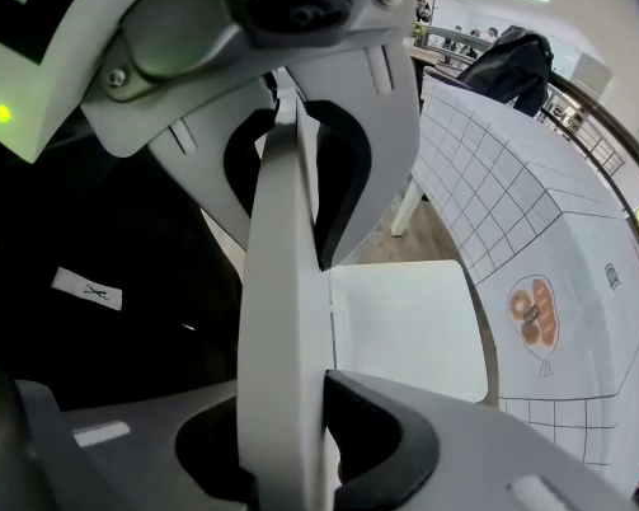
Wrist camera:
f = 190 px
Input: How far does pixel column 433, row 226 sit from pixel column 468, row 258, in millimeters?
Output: 713
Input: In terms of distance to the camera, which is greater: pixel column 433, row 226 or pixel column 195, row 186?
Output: pixel column 433, row 226
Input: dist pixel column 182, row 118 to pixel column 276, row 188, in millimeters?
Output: 47
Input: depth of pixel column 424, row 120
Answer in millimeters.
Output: 524
